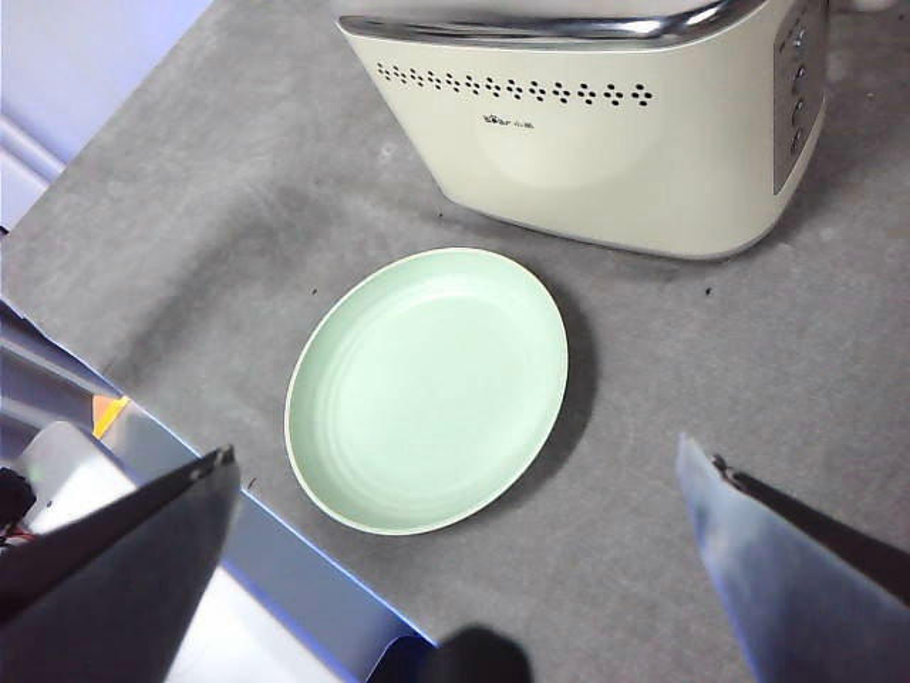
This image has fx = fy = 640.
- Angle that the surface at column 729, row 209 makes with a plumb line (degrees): 0
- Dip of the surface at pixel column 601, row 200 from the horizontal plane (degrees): 89
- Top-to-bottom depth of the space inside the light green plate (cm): 1.9
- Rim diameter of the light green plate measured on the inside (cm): 18.6
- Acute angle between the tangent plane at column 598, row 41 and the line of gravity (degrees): 32
